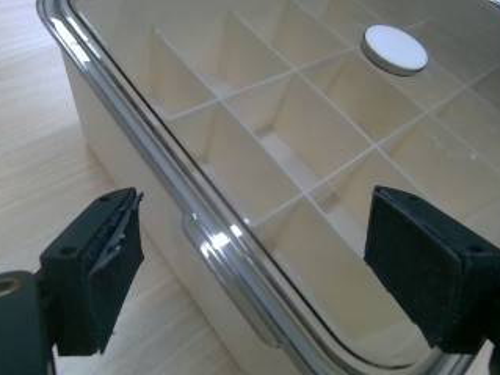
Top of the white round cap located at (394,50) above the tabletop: 8 cm
